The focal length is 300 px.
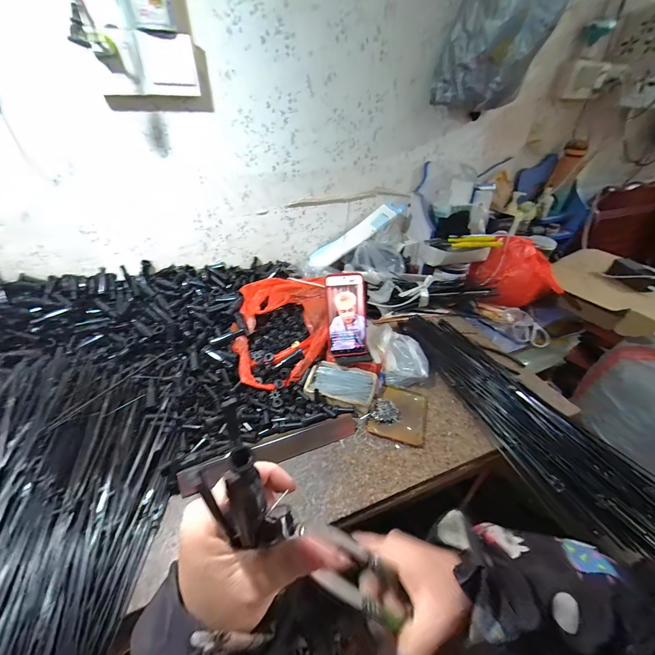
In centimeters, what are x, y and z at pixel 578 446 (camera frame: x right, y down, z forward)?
(41.1, 19.4, 48.7)

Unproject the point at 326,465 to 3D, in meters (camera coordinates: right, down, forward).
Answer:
(-0.001, 0.227, 0.486)

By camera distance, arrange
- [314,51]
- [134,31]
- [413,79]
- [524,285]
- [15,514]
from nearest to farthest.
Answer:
[15,514], [134,31], [314,51], [413,79], [524,285]

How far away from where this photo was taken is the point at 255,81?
25.02 inches

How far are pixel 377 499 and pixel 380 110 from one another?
2.889 feet

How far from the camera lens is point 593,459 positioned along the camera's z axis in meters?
0.467

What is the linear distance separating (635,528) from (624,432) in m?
0.565

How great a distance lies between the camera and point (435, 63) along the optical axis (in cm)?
72.7

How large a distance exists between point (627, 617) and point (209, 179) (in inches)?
35.90

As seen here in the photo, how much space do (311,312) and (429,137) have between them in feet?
2.136

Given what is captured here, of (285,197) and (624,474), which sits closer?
(624,474)

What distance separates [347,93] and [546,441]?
2.801 ft

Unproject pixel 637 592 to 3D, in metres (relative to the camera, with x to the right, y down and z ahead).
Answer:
(0.257, 0.220, 0.247)

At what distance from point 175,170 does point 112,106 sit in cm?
13.9

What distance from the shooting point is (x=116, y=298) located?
703 mm

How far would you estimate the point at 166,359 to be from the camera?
60.4 centimetres

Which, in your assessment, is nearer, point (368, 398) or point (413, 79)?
point (368, 398)

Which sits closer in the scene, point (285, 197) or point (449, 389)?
point (449, 389)

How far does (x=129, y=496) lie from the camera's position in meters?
0.426

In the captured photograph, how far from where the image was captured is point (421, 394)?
607 millimetres

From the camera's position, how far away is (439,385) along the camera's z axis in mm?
631

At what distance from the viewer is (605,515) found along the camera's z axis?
0.415m

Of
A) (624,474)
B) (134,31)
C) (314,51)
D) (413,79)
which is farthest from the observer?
(413,79)
